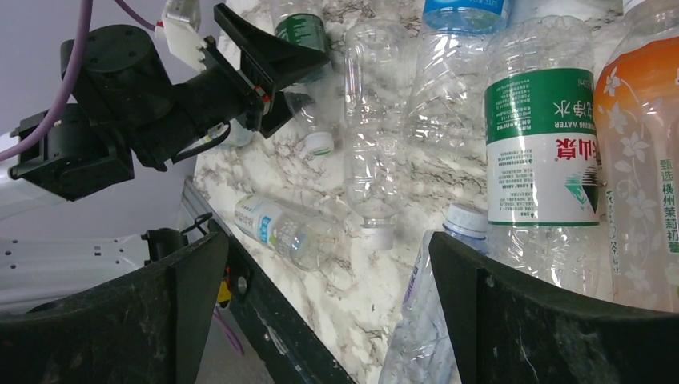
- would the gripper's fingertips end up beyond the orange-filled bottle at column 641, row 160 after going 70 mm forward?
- yep
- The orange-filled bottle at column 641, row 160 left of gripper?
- nope
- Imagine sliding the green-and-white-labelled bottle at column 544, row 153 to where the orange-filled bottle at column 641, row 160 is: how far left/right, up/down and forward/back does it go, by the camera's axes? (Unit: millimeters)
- right by 30 mm, down by 7 mm, back by 31 mm
